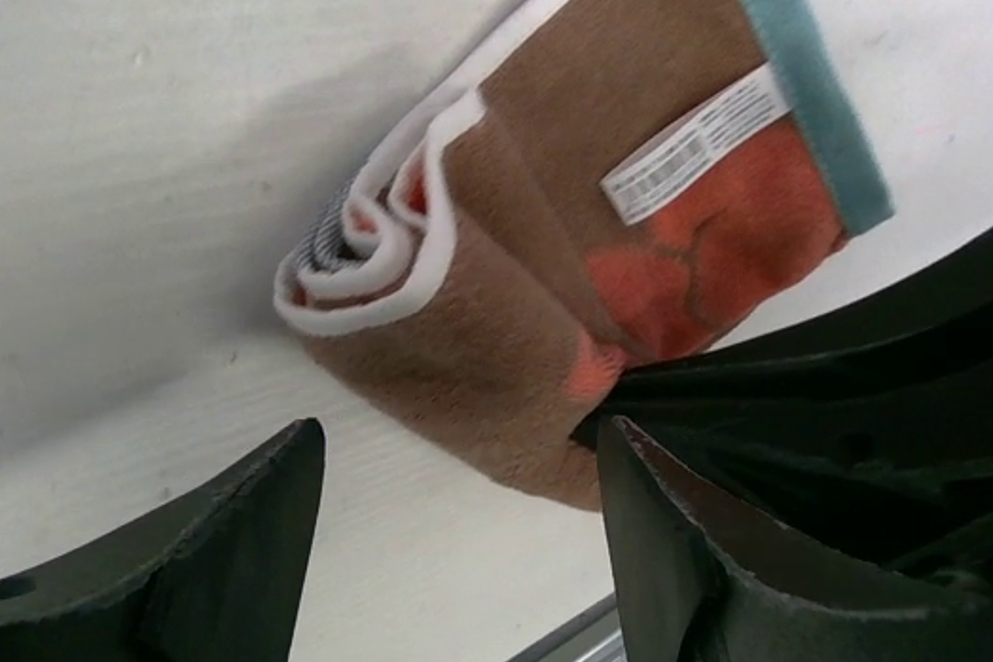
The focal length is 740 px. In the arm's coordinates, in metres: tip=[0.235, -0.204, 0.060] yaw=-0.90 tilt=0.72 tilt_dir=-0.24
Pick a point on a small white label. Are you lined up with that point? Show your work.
Small white label: pixel (666, 165)
Where the gripper would land if lowered straight down: (412, 383)
Gap right in the image: about 0.086 m
Gap up in the image: about 0.035 m
Image right, in the arm's axes = (cos(yaw), sin(yaw)) = (cos(-0.90), sin(-0.90)) = (0.622, -0.783)
Image up, in the arm's axes = (-sin(yaw), cos(yaw)) = (0.783, 0.622)
Move = gap right * image right + gap up * image up = 0.086 * (0.622, -0.783) + 0.035 * (0.783, 0.622) = (0.081, -0.046) m
Goal = tip + move = (0.235, -0.204) + (0.081, -0.046) = (0.316, -0.250) m
Length of the move = sqrt(0.081^2 + (-0.046)^2) = 0.093 m
Lined up (within 0.02 m)? 0.093 >= 0.02, so no
